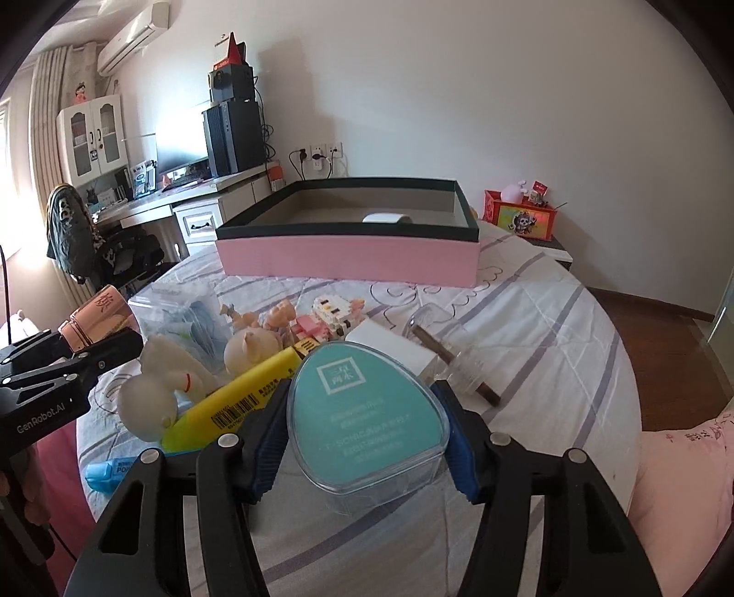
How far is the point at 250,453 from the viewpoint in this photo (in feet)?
0.233

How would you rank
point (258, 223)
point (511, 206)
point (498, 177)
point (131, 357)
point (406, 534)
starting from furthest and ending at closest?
1. point (498, 177)
2. point (511, 206)
3. point (258, 223)
4. point (131, 357)
5. point (406, 534)

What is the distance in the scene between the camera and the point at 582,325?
0.637 feet

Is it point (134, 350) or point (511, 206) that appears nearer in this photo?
point (134, 350)

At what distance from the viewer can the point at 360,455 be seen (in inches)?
3.24

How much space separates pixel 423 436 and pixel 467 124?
144.0cm

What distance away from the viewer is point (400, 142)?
46.74 inches

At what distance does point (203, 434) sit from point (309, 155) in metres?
1.498

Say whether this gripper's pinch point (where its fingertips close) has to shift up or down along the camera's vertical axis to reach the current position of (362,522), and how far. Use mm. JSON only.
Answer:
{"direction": "down", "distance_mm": 58}

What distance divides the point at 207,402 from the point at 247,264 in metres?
0.203

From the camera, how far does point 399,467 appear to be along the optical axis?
0.259 ft

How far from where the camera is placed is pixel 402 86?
1.010 metres

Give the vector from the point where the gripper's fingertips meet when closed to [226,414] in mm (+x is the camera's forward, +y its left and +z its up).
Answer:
(2, 72, -16)

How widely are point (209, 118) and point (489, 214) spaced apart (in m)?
1.398

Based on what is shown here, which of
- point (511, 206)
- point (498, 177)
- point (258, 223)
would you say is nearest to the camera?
point (258, 223)

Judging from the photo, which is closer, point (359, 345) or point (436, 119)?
point (359, 345)

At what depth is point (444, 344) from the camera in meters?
0.188

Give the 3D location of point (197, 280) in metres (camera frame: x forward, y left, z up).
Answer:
(0.302, 0.200, 0.042)

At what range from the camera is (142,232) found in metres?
1.371

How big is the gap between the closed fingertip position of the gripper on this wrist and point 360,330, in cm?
4.3

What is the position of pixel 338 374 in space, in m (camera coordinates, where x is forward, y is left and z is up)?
(0.110, 0.009, -0.023)

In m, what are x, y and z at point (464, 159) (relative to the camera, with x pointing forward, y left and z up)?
(1.168, -0.504, 0.760)

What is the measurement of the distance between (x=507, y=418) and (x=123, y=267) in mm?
1935

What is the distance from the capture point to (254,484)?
0.203 ft

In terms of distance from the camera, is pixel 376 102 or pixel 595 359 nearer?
pixel 595 359

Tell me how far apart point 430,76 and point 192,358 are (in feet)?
4.794

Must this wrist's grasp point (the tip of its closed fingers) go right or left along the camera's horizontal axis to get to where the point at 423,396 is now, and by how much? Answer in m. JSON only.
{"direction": "right", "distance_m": 0.022}
